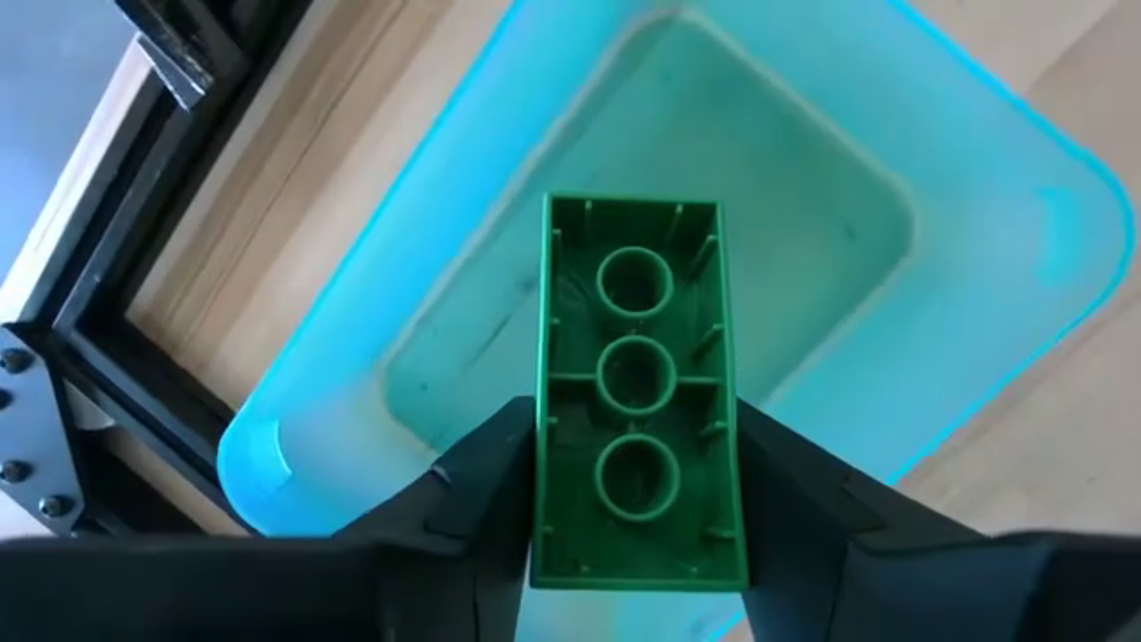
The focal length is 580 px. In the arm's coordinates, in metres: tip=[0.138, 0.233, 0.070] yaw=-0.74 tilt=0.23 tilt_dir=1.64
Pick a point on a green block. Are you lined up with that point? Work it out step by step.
Green block: pixel (639, 528)
Where the gripper would land: (627, 427)
Gap right in the picture ≈ 0.003 m
Gap up in the picture ≈ -0.009 m
Picture right, in the arm's axes = (cos(yaw), sin(yaw)) = (cos(-0.74), sin(-0.74)) = (0.738, -0.674)
Picture up, in the arm's axes = (-sin(yaw), cos(yaw)) = (0.674, 0.738)
Move = gap right × picture right + gap up × picture up = 0.003 × (0.738, -0.674) + (-0.009) × (0.674, 0.738) = (-0.004, -0.009) m
Target = tip + move = (0.138, 0.233) + (-0.004, -0.009) = (0.134, 0.224) m
Distance to move = √((-0.004)² + (-0.009)²) = 0.010 m
Lined up (within 0.02 m)? 0.010 < 0.02, so yes
